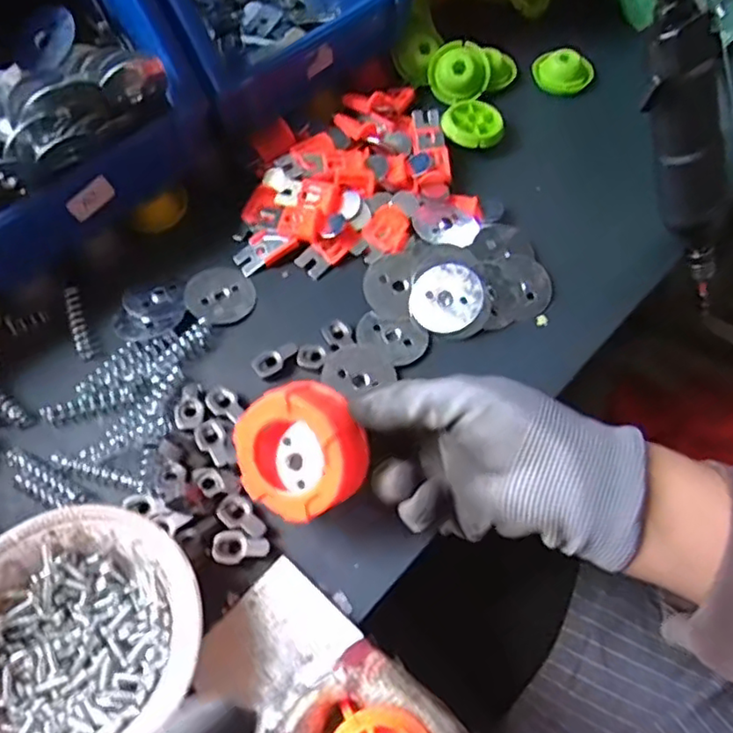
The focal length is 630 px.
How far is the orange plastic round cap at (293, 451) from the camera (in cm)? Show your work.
Edges: (301, 379), (301, 523)
Real span ≈ 7.3 cm
Apparent span = 523 − 379 = 144 px
Depth = focal length × real span / apparent span = 630 × 7.3 / 144 = 31.9 cm
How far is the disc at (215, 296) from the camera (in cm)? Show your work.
Edges: (183, 296), (256, 296)
Real span ≈ 5.0 cm
Apparent span = 256 − 183 = 73 px
Depth = focal length × real span / apparent span = 630 × 5.0 / 73 = 43.2 cm
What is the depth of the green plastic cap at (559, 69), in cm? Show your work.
Edges: (531, 72), (595, 72)
Real span ≈ 5.4 cm
Apparent span = 595 − 531 = 64 px
Depth = focal length × real span / apparent span = 630 × 5.4 / 64 = 53.2 cm
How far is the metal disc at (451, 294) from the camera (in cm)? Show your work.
Edges: (408, 298), (485, 298)
Real span ≈ 5.1 cm
Apparent span = 485 − 408 = 77 px
Depth = focal length × real span / apparent span = 630 × 5.1 / 77 = 41.7 cm
